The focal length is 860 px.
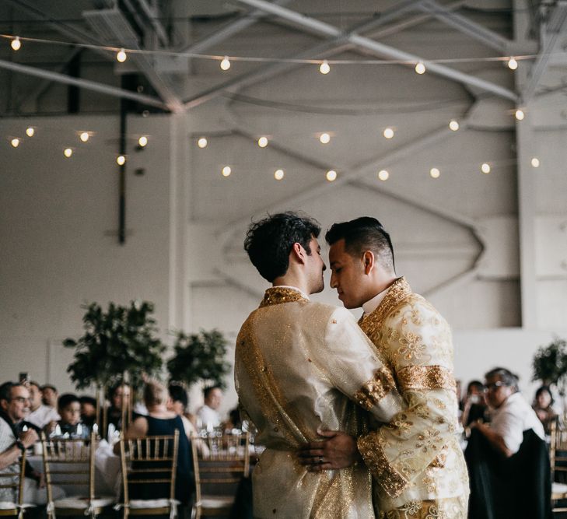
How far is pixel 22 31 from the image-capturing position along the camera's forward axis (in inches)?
417

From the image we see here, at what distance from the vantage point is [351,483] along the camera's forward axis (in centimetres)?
230

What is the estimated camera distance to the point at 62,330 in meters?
14.9

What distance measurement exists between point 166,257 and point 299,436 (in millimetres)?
12629

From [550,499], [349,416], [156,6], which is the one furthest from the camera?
[156,6]

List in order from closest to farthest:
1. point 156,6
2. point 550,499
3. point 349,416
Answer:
point 349,416
point 550,499
point 156,6

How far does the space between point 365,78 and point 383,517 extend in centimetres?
1312

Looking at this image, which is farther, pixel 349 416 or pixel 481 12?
pixel 481 12

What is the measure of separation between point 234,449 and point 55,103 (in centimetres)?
958

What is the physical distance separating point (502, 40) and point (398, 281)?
458 inches

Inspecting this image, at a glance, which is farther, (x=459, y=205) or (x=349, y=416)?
(x=459, y=205)

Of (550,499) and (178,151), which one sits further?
(178,151)

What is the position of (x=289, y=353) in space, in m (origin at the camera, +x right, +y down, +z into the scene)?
(0.02, 0.25, 2.29)

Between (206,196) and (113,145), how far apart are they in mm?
1875

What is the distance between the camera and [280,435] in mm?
2330

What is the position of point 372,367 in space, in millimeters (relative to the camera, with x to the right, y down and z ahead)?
(229, 279, 2229)

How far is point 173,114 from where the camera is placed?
1505 centimetres

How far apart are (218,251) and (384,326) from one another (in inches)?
496

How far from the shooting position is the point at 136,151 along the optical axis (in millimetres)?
14977

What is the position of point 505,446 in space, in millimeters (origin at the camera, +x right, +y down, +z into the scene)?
(1342, 1126, 5203)

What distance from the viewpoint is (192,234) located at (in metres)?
15.0

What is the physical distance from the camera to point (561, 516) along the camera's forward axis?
6719 millimetres

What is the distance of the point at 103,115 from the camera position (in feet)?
49.9
